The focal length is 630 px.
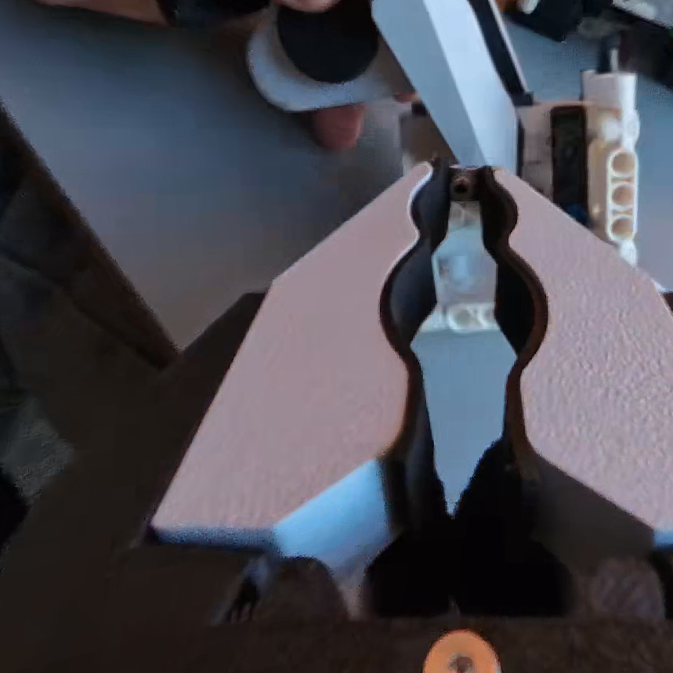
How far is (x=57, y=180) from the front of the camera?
0.186 metres

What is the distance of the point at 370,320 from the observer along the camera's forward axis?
92 millimetres

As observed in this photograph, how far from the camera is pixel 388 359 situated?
86mm

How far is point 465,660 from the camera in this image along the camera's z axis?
0.056 meters

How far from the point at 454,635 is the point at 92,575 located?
0.117ft

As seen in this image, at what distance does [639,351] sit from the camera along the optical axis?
3.12 inches

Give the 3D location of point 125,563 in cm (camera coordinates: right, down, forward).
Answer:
(-1.9, 2.1, 7.1)

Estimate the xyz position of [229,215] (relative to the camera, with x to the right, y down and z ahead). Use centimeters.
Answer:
(-2.8, -3.6, 18.7)

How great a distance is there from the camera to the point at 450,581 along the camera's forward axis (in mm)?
157

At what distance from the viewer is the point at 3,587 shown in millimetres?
72

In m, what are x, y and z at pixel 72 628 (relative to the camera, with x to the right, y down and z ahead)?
(-0.022, 0.025, 0.067)

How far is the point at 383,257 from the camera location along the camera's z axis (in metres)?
0.102

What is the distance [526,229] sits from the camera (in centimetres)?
10.4
